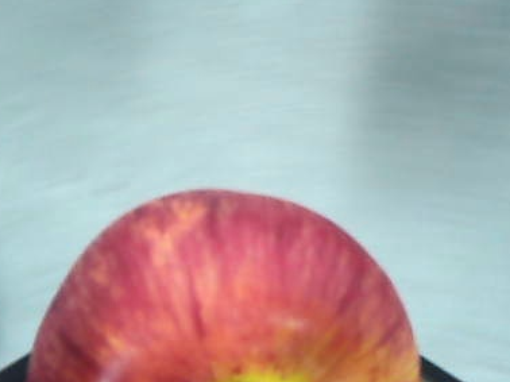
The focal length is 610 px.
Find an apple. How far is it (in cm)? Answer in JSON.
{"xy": [224, 367], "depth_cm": 8.7}
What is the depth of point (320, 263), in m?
0.09
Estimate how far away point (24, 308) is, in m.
0.34
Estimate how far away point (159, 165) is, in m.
0.32
